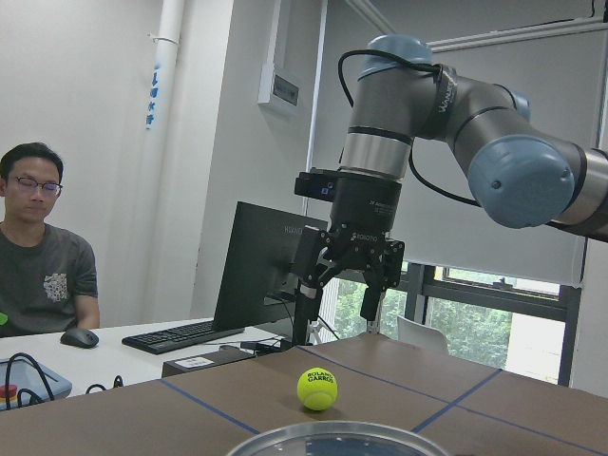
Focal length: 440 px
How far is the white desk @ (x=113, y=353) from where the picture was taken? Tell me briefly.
From the viewpoint of this photo, the white desk @ (x=113, y=353) is 1.2 metres away.
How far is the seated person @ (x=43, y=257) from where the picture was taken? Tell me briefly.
From the viewpoint of this photo, the seated person @ (x=43, y=257) is 1.5 metres away.
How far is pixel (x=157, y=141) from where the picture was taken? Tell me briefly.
From the viewpoint of this photo, pixel (x=157, y=141) is 2.6 metres away.
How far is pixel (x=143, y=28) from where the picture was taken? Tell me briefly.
From the viewpoint of this photo, pixel (x=143, y=28) is 2.7 metres away.
